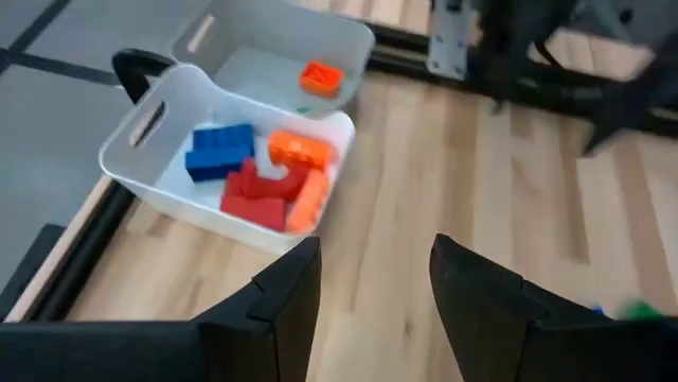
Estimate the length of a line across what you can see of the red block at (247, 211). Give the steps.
Physical size ≈ 6.1 cm
Edges: (220, 208), (284, 215)
Size in the image = √((284 − 220)² + (215 − 208)²) = 64 px
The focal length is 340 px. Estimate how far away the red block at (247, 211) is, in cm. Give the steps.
Depth = focal length × physical size / size in the image = 340 × 6.1 / 64 = 32.4 cm
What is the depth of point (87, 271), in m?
0.312
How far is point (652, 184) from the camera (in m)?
0.426
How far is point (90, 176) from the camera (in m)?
1.255
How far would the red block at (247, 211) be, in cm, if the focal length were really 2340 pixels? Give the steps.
Depth = focal length × physical size / size in the image = 2340 × 6.1 / 64 = 223.0 cm
